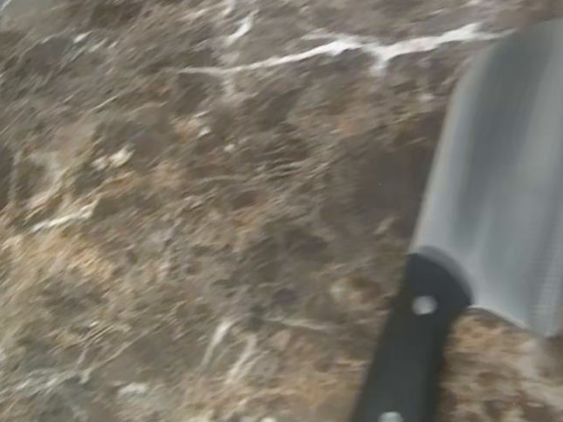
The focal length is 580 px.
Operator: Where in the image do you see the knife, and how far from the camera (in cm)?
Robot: (466,294), 25 cm
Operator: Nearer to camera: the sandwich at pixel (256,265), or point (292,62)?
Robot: Not in frame
